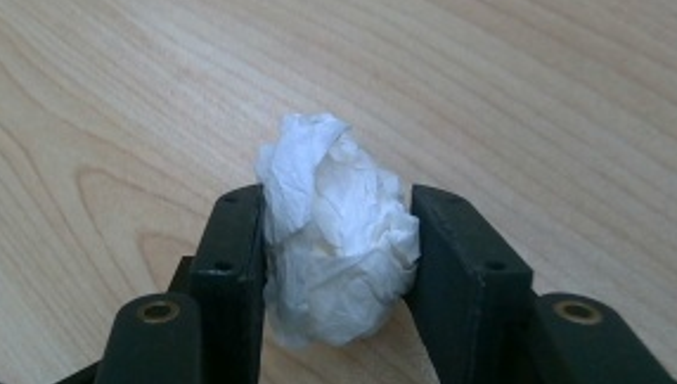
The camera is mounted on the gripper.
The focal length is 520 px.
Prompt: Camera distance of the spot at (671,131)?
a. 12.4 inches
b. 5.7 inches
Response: b

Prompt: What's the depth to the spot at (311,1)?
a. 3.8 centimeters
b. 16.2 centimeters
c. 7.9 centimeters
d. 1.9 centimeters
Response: b

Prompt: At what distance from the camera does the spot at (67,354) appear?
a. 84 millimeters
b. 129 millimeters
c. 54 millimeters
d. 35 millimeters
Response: b

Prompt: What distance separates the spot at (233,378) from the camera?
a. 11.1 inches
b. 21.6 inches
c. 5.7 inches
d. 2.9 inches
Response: d

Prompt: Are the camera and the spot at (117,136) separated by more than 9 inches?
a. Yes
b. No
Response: b

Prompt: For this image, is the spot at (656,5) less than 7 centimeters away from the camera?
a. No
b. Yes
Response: a

